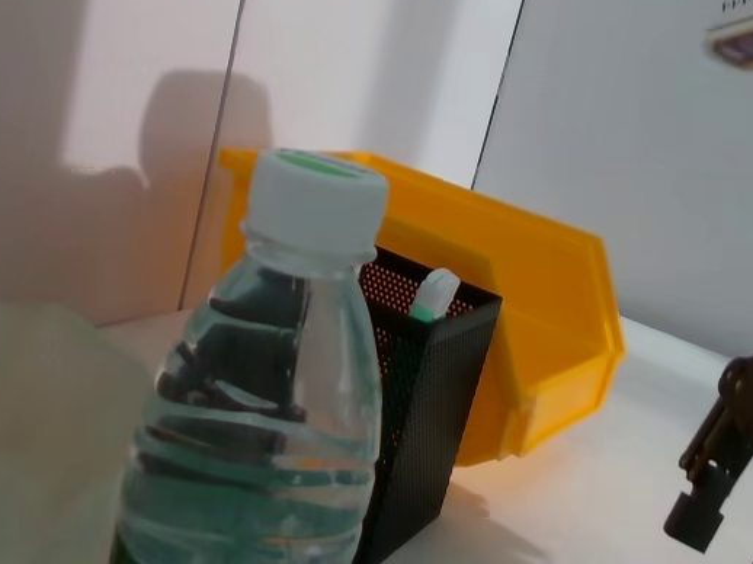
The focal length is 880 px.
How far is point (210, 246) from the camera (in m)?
0.573
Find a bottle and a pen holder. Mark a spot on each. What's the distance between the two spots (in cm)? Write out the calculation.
Bottle: pixel (255, 454), depth ≈ 19.9 cm
Pen holder: pixel (432, 361), depth ≈ 33.9 cm
Gap across the image ≈ 3.9 cm
Depth gap = 33.9 − 19.9 = 14.0 cm
Straight-line distance = √(gap across the image² + depth gap²) = √(3.9² + 14.0²) = 14.5 cm
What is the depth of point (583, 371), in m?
0.476
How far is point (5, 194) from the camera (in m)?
0.427
